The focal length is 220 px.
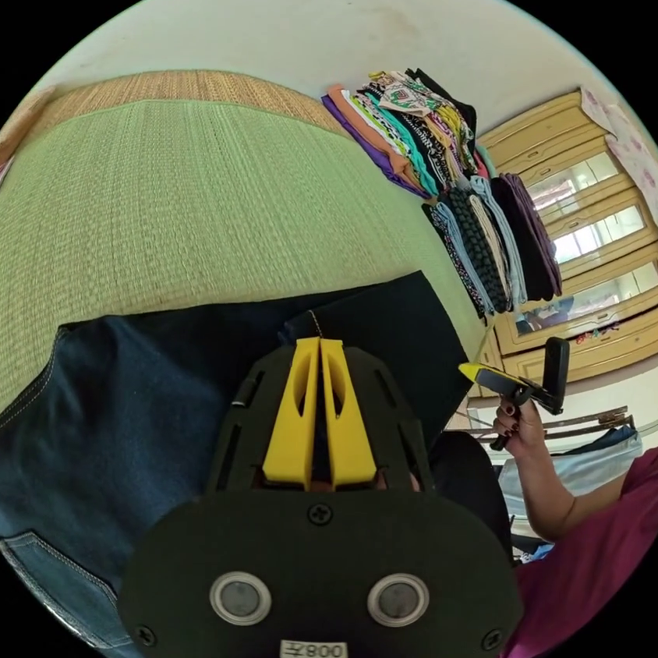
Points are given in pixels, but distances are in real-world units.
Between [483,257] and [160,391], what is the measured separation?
3.367 feet

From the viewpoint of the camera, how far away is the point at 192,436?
0.156 metres

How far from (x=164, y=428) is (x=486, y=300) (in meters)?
1.059

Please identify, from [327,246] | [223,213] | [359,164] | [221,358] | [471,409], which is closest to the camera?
[221,358]

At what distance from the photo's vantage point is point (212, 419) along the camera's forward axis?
17.1cm

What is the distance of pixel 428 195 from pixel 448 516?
1243mm

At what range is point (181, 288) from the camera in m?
0.216

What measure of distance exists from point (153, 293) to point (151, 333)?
6.9cm

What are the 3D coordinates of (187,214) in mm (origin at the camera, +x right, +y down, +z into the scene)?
(-187, -160, 237)

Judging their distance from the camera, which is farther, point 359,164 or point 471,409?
point 471,409

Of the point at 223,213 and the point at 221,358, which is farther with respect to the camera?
the point at 223,213

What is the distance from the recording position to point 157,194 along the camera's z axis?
0.212 metres

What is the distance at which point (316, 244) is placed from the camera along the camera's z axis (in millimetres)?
373

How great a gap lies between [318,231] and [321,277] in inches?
4.02

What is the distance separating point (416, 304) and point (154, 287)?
1.345ft

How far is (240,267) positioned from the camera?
0.271m

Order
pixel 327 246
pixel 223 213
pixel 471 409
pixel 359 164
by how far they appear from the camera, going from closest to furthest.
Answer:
pixel 223 213
pixel 327 246
pixel 359 164
pixel 471 409

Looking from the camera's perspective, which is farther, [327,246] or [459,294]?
[459,294]

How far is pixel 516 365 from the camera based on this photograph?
170.9 centimetres

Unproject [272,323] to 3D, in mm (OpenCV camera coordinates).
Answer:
(-63, -6, 242)

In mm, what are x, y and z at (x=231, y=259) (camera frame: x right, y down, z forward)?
(-127, -94, 266)

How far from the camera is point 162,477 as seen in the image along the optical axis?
128 mm

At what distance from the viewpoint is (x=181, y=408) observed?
0.519 ft
